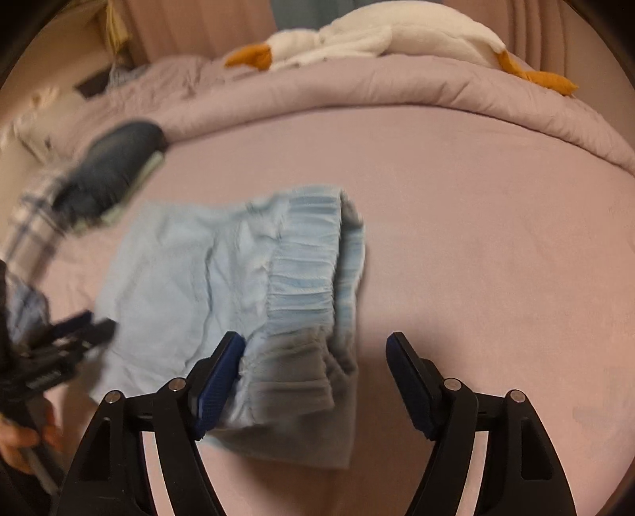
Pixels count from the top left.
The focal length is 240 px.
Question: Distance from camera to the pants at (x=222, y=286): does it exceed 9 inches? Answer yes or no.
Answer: No.

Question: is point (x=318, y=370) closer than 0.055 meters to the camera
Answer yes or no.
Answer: No.

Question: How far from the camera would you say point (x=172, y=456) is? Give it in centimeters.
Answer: I'd estimate 3.9 centimeters.

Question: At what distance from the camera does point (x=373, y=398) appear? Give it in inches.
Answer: Approximately 4.1 inches.

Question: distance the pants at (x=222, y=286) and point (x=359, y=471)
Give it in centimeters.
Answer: I'd say 13.2 centimeters.

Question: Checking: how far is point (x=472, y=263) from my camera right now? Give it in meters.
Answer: The camera is 0.135 meters from point (x=472, y=263).

